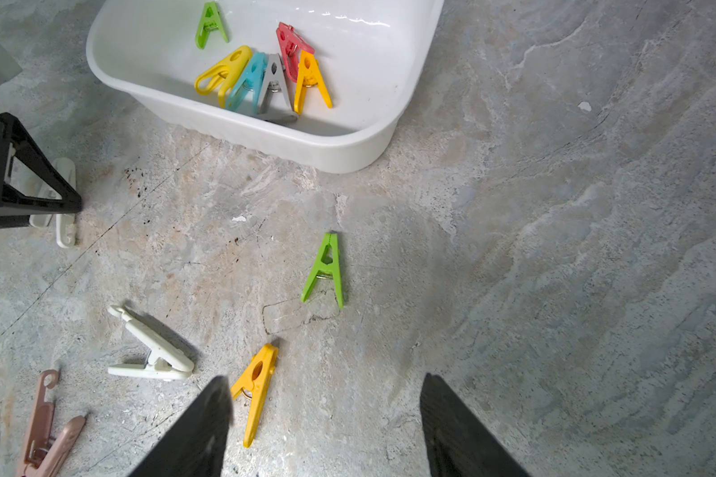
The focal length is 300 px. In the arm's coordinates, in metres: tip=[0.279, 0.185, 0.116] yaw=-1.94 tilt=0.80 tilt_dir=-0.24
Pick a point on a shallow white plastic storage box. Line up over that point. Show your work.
Shallow white plastic storage box: pixel (361, 5)
Spot straight below the gripper: (341, 362)
Offset right in the picture: about 0.021 m
Offset up in the picture: about 0.268 m
Picture right, in the arm's axes = (cos(yaw), sin(yaw)) = (cos(-1.94), sin(-1.94)) = (-0.361, -0.933)
Picture up, in the arm's axes = (-sin(yaw), cos(yaw)) = (0.933, -0.361)
Move = offset right * picture right + offset up * picture up = 0.021 * (-0.361, -0.933) + 0.268 * (0.933, -0.361) = (0.242, -0.116) m
Target = tip + move = (0.279, 0.185) + (0.242, -0.116) = (0.521, 0.069) m
Distance to move = sqrt(0.242^2 + (-0.116)^2) = 0.268 m
Lined up already (within 0.02 m)? 0.268 >= 0.02, so no
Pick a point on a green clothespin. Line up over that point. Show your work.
Green clothespin: pixel (325, 270)
Spot straight below the gripper: (341, 362)
Offset right in the picture: about -0.011 m
Offset up in the picture: about 0.056 m
Picture right, in the arm's axes = (cos(yaw), sin(yaw)) = (cos(-1.94), sin(-1.94)) = (-0.361, -0.933)
Picture up, in the arm's axes = (-sin(yaw), cos(yaw)) = (0.933, -0.361)
Move = offset right * picture right + offset up * picture up = -0.011 * (-0.361, -0.933) + 0.056 * (0.933, -0.361) = (0.056, -0.010) m
Target = tip + move = (0.279, 0.185) + (0.056, -0.010) = (0.335, 0.175) m
Distance to move = sqrt(0.056^2 + (-0.010)^2) = 0.057 m
Lined up already (within 0.02 m)? 0.057 >= 0.02, so no
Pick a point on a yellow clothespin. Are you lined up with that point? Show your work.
Yellow clothespin: pixel (253, 382)
Spot straight below the gripper: (341, 362)
Offset right in the picture: about -0.057 m
Offset up in the picture: about -0.011 m
Picture right, in the arm's axes = (cos(yaw), sin(yaw)) = (cos(-1.94), sin(-1.94)) = (-0.361, -0.933)
Picture up, in the arm's axes = (-sin(yaw), cos(yaw)) = (0.933, -0.361)
Move = offset right * picture right + offset up * picture up = -0.057 * (-0.361, -0.933) + (-0.011) * (0.933, -0.361) = (0.010, 0.057) m
Target = tip + move = (0.279, 0.185) + (0.010, 0.057) = (0.289, 0.242) m
Distance to move = sqrt(0.010^2 + 0.057^2) = 0.058 m
Lined up (within 0.02 m)? 0.058 >= 0.02, so no
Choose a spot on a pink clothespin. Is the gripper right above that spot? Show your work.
Pink clothespin: pixel (292, 44)
Spot straight below the gripper: (341, 362)
Offset right in the picture: about -0.040 m
Offset up in the picture: about 0.239 m
Picture right, in the arm's axes = (cos(yaw), sin(yaw)) = (cos(-1.94), sin(-1.94)) = (-0.361, -0.933)
Picture up, in the arm's axes = (-sin(yaw), cos(yaw)) = (0.933, -0.361)
Move = offset right * picture right + offset up * picture up = -0.040 * (-0.361, -0.933) + 0.239 * (0.933, -0.361) = (0.237, -0.049) m
Target = tip + move = (0.279, 0.185) + (0.237, -0.049) = (0.516, 0.136) m
Distance to move = sqrt(0.237^2 + (-0.049)^2) = 0.242 m
Lined up (within 0.02 m)? 0.242 >= 0.02, so no
